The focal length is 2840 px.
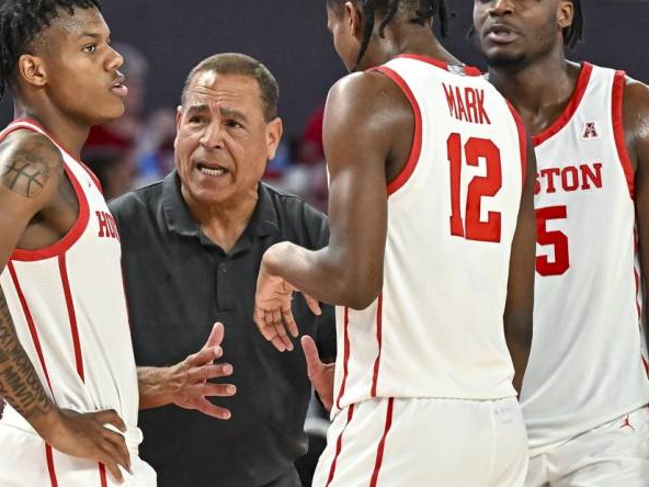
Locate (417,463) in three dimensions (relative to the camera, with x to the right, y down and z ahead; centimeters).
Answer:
(22, 53, 683)

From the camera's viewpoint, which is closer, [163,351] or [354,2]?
[354,2]

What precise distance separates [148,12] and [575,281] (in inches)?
340

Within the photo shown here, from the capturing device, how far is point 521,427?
7186 mm

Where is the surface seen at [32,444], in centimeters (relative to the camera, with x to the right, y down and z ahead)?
(-74, 51, 721)

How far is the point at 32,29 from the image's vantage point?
25.3 feet

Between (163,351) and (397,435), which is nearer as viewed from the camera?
(397,435)

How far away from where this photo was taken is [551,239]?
26.9 feet

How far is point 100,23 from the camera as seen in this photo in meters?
7.85

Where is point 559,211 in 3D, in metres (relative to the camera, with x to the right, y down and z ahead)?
(0.68, -0.09, 8.19)

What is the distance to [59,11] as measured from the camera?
7744 millimetres

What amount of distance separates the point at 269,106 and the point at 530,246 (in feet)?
6.90

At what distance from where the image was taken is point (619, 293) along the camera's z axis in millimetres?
8037

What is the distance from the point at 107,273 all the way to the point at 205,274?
1.79m

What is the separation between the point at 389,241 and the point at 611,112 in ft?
5.00

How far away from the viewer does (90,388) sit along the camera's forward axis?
7295 mm

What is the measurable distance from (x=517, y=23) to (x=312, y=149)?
780 cm

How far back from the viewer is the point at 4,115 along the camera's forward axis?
15.7m

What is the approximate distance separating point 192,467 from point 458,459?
224cm

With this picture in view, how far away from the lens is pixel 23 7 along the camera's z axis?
7.76m

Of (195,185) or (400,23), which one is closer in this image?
(400,23)
